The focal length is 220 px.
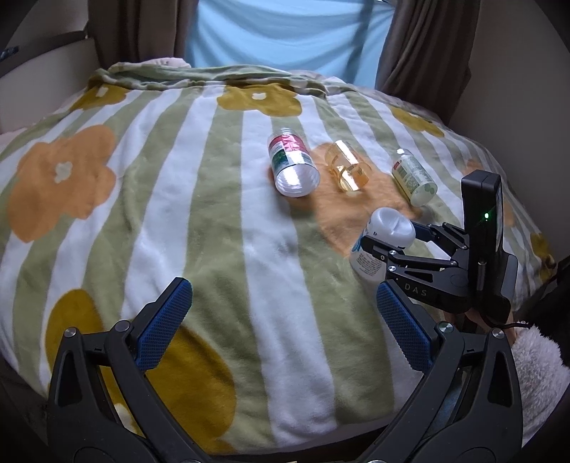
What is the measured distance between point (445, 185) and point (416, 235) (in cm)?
32.7

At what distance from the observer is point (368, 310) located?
0.220m

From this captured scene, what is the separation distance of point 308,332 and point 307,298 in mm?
38

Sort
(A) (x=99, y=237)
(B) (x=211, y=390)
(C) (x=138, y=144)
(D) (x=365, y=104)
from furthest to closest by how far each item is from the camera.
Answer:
(D) (x=365, y=104) → (C) (x=138, y=144) → (A) (x=99, y=237) → (B) (x=211, y=390)

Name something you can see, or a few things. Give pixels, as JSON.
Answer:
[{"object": "fluffy white sleeve", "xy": [535, 359]}]

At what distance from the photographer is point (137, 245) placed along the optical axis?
219mm

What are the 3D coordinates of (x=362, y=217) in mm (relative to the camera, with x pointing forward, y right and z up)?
(318, 114, 3)

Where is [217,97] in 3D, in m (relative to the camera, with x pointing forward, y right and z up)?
(0.520, -0.190, 0.336)

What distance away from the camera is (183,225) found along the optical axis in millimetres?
259

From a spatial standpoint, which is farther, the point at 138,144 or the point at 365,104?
the point at 365,104

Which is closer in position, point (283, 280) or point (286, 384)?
point (286, 384)

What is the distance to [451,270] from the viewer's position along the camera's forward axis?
0.149m

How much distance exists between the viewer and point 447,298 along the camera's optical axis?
128 mm

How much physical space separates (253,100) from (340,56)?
80.8 cm

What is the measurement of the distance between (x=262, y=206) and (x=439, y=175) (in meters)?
0.478

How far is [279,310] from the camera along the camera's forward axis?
20.3 centimetres

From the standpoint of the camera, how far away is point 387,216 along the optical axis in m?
0.234

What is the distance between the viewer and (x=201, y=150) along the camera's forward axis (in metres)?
0.372
